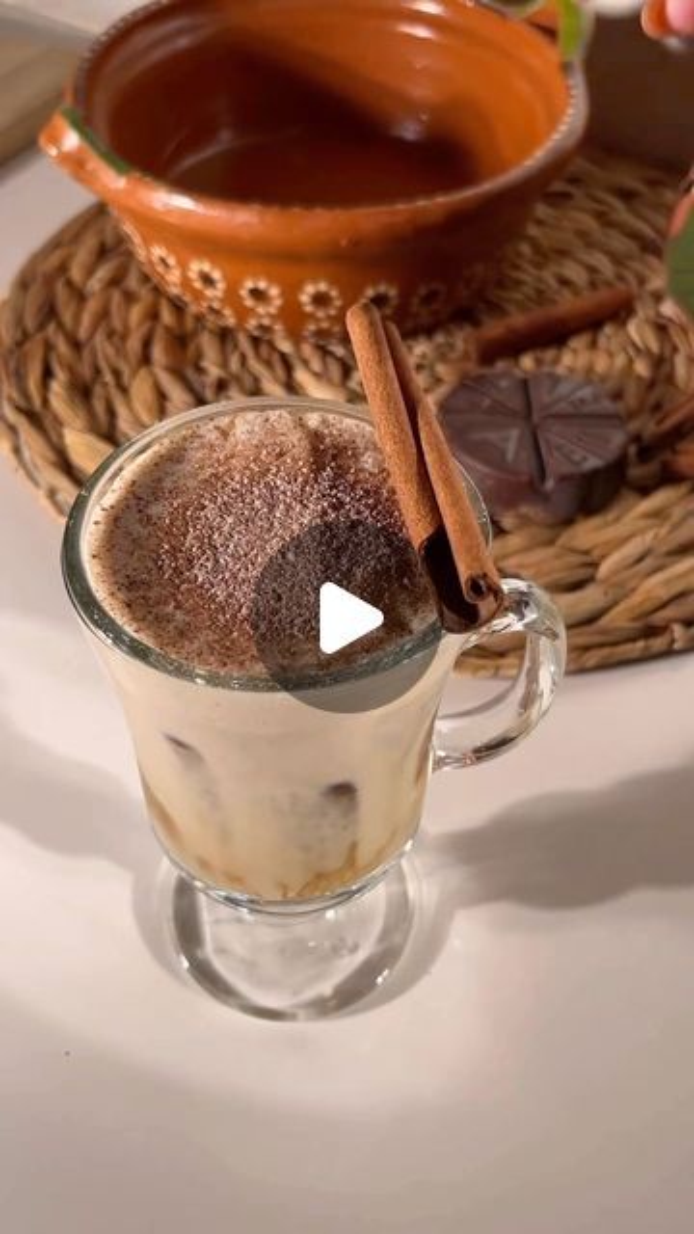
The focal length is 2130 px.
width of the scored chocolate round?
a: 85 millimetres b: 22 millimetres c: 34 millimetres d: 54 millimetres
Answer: d
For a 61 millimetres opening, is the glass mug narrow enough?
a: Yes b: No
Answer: b
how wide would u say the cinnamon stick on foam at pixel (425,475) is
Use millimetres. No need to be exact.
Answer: 14 millimetres
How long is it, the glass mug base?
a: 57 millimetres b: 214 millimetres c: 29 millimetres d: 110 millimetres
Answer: a
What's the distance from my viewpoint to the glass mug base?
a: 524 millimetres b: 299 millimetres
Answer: a
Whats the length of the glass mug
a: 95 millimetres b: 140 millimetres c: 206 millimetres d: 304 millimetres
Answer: b
